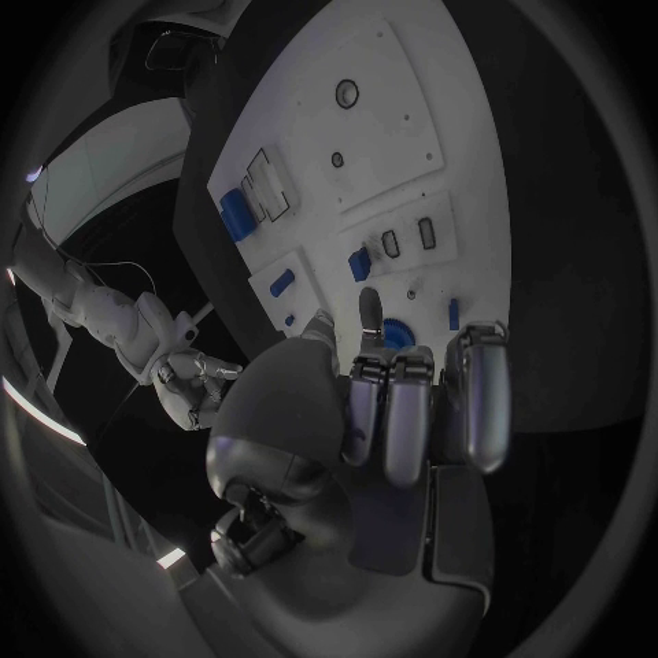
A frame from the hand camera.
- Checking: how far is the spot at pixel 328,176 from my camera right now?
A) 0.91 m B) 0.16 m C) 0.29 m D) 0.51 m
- B) 0.16 m
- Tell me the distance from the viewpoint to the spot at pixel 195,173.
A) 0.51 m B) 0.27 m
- B) 0.27 m
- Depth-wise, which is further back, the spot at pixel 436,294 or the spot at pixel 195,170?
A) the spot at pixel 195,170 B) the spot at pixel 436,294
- A) the spot at pixel 195,170
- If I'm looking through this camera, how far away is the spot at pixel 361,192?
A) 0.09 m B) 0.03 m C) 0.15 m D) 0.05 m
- C) 0.15 m
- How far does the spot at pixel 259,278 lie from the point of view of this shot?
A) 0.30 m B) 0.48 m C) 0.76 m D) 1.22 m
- A) 0.30 m
